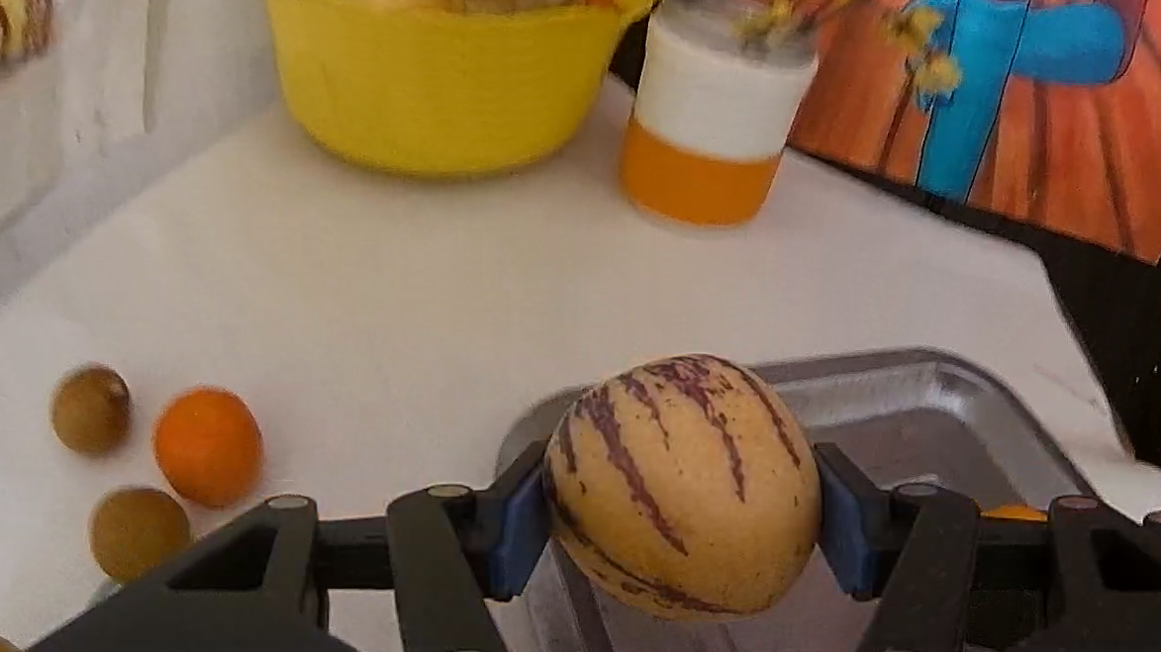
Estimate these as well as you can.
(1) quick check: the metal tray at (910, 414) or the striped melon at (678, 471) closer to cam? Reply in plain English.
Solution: The nearer to the camera, of the metal tray at (910, 414) and the striped melon at (678, 471), is the striped melon.
